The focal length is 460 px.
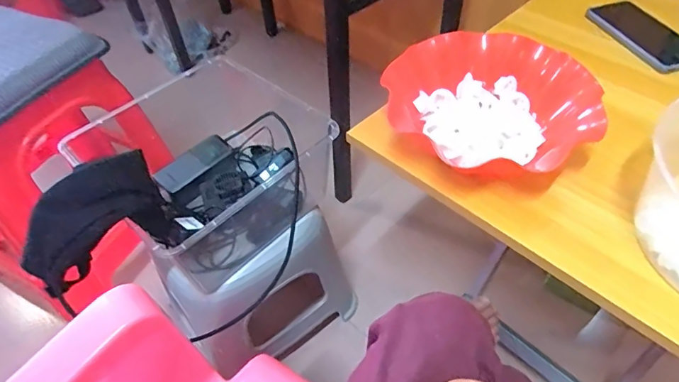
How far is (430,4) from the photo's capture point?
1.391 metres

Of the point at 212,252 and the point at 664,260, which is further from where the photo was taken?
the point at 212,252

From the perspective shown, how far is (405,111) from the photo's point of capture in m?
0.532

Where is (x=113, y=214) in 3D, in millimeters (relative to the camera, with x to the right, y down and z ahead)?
(-261, 27, 525)

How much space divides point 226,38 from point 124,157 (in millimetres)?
1249

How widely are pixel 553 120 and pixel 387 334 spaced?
0.308 metres

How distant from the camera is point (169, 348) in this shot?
46.7cm

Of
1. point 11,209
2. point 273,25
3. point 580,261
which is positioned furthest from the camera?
point 273,25

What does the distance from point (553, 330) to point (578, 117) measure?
59.3cm

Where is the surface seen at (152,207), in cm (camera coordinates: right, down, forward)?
(-23.0, 2.0, 55.9)

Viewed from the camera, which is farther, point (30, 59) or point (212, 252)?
point (30, 59)

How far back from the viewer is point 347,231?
3.647 feet

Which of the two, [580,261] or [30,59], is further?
[30,59]

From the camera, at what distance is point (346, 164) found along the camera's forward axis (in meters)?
1.087

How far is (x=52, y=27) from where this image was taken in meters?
0.814

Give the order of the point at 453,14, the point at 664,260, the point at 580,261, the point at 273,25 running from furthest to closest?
the point at 273,25 > the point at 453,14 > the point at 580,261 > the point at 664,260

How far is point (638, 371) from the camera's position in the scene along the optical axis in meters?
0.700

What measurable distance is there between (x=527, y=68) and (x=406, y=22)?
920mm

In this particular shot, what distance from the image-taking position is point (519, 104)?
1.806 ft

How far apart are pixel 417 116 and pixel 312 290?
0.381 metres

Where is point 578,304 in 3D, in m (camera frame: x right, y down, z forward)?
(0.476, 0.225, 0.908)

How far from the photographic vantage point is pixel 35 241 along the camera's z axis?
509mm

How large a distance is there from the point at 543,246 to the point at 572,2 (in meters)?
0.451
